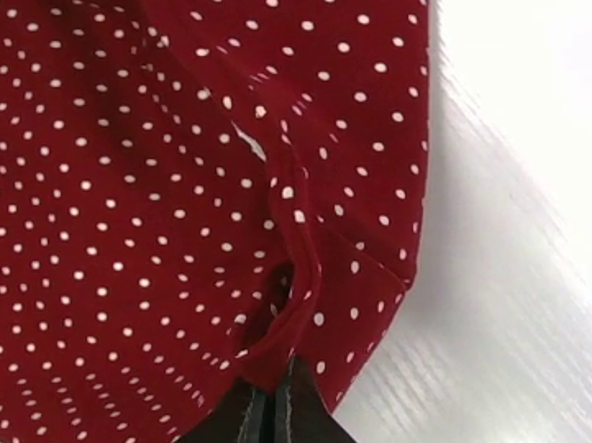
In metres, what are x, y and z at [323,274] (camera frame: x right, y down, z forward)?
(0.009, 0.017, 0.201)

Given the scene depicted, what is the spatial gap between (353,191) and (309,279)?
0.108 ft

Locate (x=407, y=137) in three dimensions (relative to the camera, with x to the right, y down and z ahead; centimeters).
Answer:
(3.7, -2.8, 21.8)

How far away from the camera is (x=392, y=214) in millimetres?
213

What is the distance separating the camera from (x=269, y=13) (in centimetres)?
22.0

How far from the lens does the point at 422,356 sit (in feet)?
0.802

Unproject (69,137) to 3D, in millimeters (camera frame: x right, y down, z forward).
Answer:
(-82, -30, 239)

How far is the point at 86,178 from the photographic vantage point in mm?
237

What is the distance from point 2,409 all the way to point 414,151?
176mm

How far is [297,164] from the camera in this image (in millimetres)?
203

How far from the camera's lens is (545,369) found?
0.753 ft

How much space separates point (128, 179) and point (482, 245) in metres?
0.130

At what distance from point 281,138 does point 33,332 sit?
0.393 feet

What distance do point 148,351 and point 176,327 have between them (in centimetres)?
1.4

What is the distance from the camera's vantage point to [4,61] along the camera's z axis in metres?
0.248

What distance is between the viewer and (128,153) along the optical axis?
0.770 feet

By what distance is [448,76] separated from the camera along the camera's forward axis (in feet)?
0.785

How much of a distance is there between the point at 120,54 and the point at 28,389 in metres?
0.126
